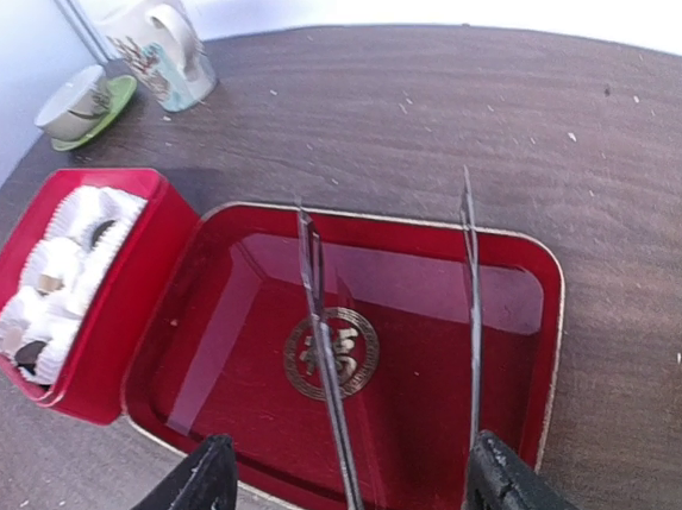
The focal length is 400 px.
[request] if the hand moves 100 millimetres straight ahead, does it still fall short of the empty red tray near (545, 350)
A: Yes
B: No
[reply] B: No
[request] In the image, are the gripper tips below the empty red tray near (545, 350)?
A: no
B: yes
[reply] B: yes
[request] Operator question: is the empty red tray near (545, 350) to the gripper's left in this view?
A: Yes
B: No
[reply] B: No
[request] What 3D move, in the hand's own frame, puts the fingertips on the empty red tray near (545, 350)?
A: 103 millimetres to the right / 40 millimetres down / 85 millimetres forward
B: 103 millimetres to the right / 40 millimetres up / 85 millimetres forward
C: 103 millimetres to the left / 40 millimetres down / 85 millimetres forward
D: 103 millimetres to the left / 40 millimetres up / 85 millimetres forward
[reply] A: 103 millimetres to the right / 40 millimetres down / 85 millimetres forward
